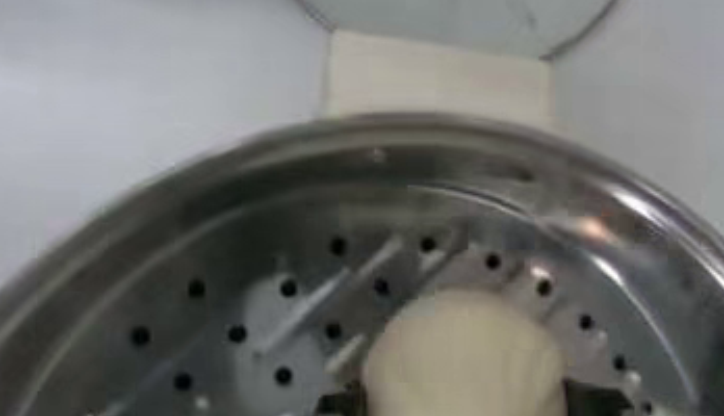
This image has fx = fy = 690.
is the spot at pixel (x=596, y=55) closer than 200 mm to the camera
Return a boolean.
False
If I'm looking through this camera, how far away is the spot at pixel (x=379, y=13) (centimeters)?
44 cm
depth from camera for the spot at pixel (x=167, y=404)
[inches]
10 in
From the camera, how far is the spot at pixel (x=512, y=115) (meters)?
0.22 m
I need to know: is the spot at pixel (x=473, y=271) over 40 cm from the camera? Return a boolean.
False
